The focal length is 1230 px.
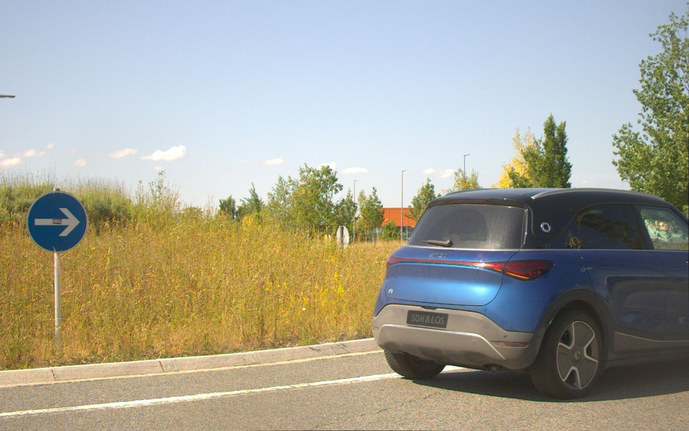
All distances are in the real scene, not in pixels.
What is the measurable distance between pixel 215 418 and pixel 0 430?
1.46 meters

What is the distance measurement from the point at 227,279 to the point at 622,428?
839cm

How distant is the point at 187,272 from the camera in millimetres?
15626

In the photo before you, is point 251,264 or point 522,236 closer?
point 522,236

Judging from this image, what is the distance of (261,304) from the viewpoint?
50.4 feet

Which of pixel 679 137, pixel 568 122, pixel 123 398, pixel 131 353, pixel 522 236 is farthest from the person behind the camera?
pixel 568 122

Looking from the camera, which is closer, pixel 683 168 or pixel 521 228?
pixel 521 228

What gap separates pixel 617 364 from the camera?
9.62m

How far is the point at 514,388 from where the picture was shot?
9.03 m

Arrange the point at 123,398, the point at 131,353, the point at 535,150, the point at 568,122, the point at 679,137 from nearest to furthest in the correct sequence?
the point at 123,398
the point at 131,353
the point at 679,137
the point at 568,122
the point at 535,150

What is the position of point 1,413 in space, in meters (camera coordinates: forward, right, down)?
(8.95, -2.48, 1.46)

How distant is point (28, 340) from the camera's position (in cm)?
1124

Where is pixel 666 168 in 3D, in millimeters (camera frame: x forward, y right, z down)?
(49075, 12956, -1690)

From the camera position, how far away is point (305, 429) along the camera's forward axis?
323 inches

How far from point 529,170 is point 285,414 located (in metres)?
67.6

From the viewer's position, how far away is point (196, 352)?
11707 mm

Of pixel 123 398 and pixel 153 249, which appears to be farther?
pixel 153 249

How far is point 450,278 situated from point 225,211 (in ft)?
38.5

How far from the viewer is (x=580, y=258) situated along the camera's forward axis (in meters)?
9.35

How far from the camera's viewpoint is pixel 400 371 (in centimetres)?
1027

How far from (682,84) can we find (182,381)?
145 ft

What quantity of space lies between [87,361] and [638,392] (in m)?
4.96

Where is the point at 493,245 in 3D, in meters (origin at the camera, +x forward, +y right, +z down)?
(9.16, 1.13, 0.25)
